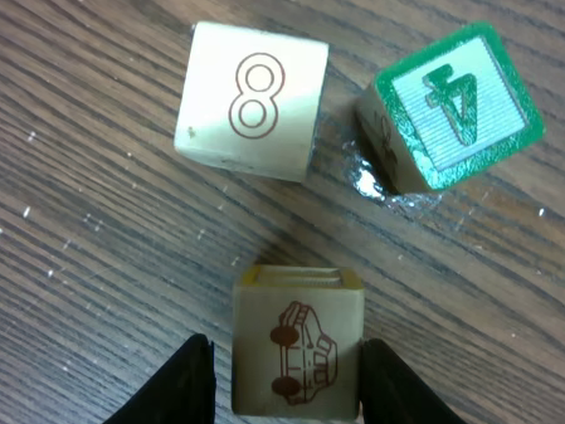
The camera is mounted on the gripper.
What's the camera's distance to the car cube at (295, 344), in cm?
Somewhere near 8.5 centimeters.
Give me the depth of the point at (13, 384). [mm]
It's roughly 127 millimeters from the lens.
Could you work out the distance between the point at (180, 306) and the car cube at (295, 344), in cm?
My estimate is 5.1 centimeters.
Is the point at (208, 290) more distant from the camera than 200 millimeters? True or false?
False
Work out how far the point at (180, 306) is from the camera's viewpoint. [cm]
12.4 centimeters from the camera.
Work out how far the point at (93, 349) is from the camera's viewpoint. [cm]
The camera is 12.6 centimeters from the point at (93, 349).
